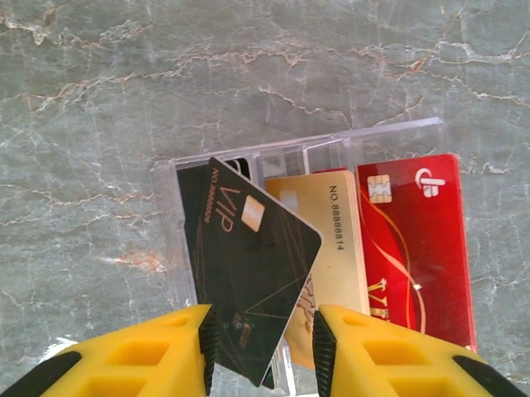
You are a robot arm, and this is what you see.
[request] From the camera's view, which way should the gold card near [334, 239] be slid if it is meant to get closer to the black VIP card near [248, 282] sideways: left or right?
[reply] left
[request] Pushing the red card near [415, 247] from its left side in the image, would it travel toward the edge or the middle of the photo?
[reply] the edge
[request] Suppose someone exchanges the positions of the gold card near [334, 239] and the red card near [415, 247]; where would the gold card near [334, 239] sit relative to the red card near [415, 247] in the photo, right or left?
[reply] right
